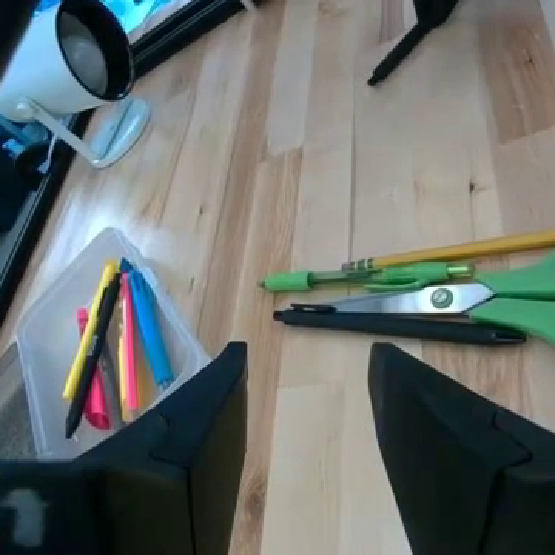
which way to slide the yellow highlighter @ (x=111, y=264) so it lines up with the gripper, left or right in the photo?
Right.
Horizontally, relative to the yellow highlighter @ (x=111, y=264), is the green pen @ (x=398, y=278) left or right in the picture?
Right.
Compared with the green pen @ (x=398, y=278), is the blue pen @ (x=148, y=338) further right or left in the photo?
Left.
